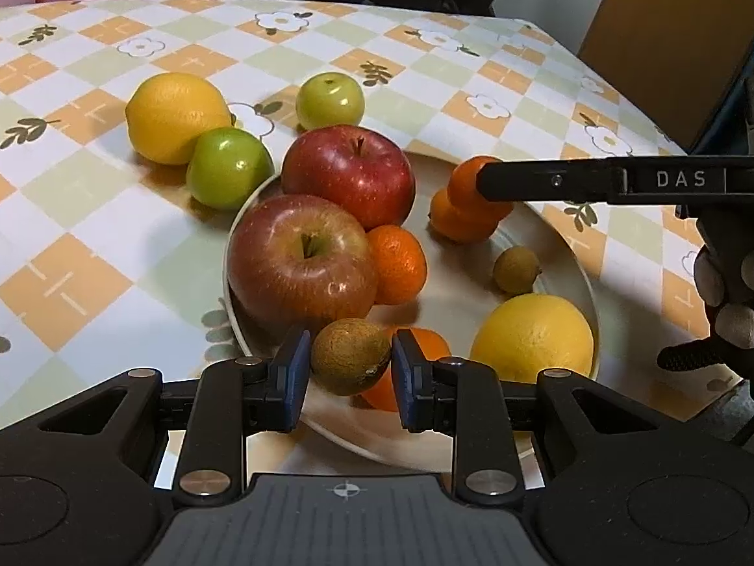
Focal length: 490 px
Input: If the robot picked up the red apple at (x=355, y=168), which horizontal direction would it need to carry it to reach the green fruit at (x=228, y=165)?
Output: Left.
Input: Would the green fruit at (x=228, y=165) be too wide to fit between fingers spread 0.023 m apart? Return a boolean.
Output: True
Input: Is the red apple at (x=355, y=168) to the right of the large yellow lemon at (x=171, y=109) or to the left of it, in the image?
Output: Right.
